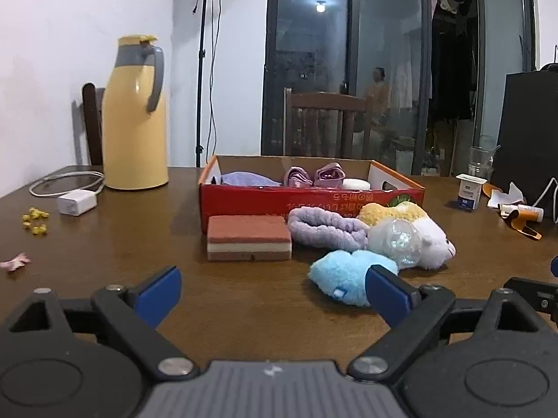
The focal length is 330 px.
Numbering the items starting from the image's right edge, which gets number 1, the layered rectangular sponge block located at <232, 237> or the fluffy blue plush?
the fluffy blue plush
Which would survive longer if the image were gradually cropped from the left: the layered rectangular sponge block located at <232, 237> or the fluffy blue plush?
the fluffy blue plush
